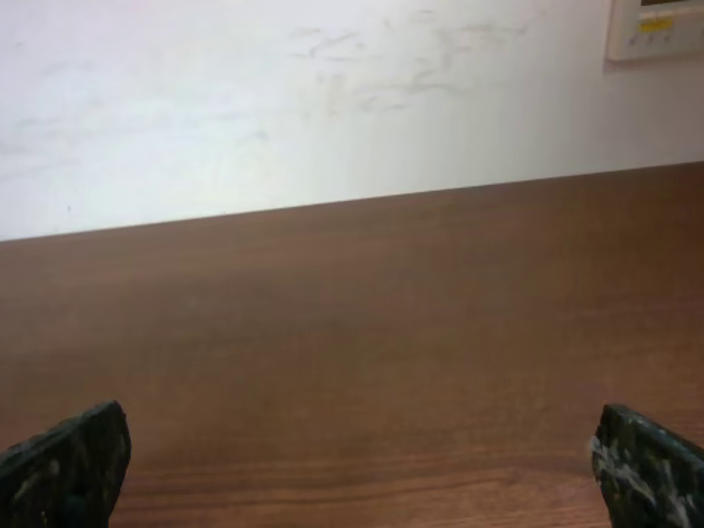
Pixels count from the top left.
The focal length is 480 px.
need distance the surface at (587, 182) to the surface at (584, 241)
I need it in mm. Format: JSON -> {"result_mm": 157}
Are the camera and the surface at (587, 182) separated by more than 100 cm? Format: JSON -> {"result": false}
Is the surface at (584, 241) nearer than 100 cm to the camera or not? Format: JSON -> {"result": true}
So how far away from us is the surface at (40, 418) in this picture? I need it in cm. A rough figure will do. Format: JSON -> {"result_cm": 35}
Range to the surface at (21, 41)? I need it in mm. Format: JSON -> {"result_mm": 523}
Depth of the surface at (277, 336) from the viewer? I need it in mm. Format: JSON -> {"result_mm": 401}
